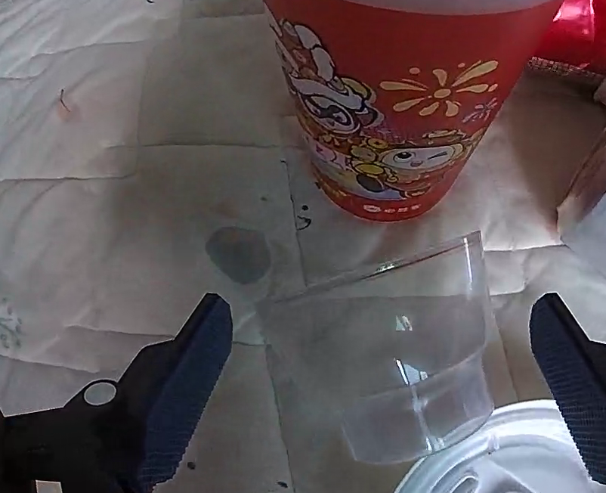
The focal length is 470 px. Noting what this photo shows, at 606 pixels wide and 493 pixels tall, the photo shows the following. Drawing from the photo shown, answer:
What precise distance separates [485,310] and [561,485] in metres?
0.07

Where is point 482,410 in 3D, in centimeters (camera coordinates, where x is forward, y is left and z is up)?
(14.0, -5.7, -5.6)

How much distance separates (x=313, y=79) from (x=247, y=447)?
11.4 cm

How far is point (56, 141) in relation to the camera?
189 millimetres

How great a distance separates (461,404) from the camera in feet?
0.47

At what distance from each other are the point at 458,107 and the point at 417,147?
0.061 feet

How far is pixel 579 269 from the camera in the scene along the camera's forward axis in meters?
0.15

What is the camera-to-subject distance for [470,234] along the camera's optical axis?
16.3cm

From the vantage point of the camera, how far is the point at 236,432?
14.4cm

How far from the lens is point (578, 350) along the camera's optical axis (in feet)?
0.27

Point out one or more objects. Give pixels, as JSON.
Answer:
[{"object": "clear cup", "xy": [400, 352]}]

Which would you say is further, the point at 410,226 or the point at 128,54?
the point at 128,54

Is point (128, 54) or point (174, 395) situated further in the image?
point (128, 54)

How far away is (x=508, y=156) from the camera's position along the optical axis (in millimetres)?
173

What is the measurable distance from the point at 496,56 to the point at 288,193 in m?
0.10

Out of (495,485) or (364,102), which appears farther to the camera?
(495,485)

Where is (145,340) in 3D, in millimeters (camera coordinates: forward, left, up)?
(157, 56, -34)

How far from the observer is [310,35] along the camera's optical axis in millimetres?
85
